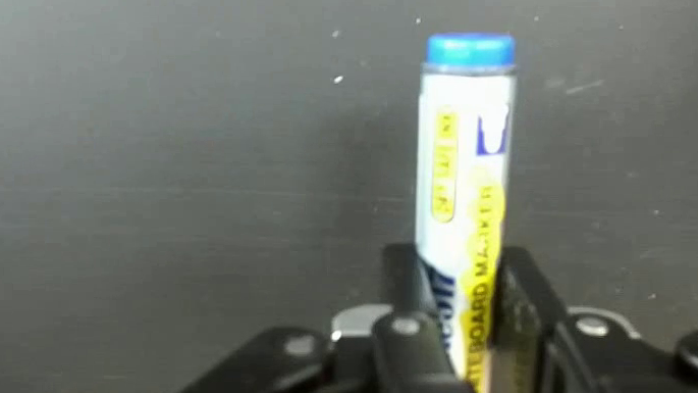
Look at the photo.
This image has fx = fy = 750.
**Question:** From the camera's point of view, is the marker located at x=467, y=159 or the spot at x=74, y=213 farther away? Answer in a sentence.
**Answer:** The spot at x=74, y=213, it's more distant.

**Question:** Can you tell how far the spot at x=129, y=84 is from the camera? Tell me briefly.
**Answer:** 21.7 centimeters or so.

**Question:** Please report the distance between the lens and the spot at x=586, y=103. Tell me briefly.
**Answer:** Estimated at 22.8 centimeters.

